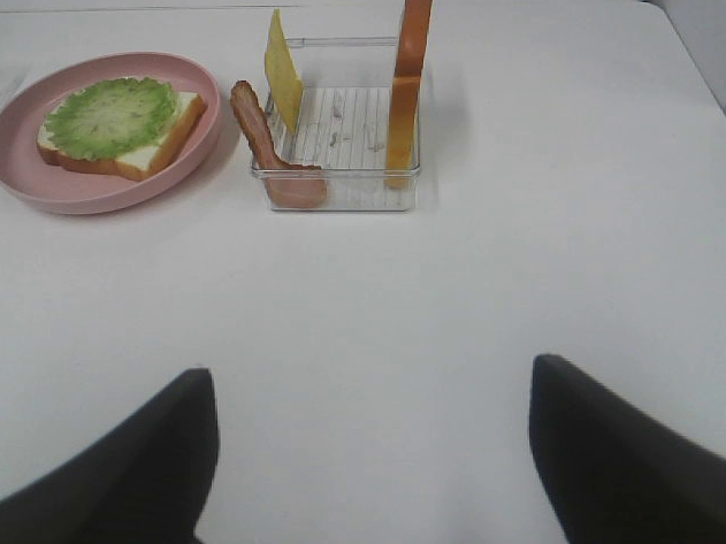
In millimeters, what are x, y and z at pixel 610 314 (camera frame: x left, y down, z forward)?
(-170, 29, 399)

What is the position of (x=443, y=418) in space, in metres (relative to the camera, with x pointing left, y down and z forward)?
(-0.050, 0.090, 0.359)

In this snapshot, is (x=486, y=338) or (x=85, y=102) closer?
(x=486, y=338)

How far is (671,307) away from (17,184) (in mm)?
520

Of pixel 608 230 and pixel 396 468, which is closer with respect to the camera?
pixel 396 468

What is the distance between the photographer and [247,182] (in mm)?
495

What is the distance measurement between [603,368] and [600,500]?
30.6 cm

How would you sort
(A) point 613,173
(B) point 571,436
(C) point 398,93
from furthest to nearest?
(A) point 613,173
(C) point 398,93
(B) point 571,436

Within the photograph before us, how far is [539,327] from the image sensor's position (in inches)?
15.56

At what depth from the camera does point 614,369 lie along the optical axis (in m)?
0.374

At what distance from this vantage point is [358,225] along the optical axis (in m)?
0.460

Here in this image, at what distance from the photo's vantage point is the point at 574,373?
109 millimetres

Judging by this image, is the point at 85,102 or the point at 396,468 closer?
the point at 396,468

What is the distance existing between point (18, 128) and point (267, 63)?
243 millimetres

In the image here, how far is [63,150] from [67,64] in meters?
0.182

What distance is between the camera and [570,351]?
38.3cm

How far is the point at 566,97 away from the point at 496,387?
0.320 metres

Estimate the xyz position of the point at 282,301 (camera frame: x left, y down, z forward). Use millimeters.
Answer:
(58, 22, 417)

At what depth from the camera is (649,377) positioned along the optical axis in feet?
1.213

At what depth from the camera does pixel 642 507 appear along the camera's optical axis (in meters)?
0.079

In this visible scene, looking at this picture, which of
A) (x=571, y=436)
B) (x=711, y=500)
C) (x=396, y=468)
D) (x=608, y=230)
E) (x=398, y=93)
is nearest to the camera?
(x=711, y=500)

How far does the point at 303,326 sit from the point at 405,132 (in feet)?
0.534

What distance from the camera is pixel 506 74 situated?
0.576 meters
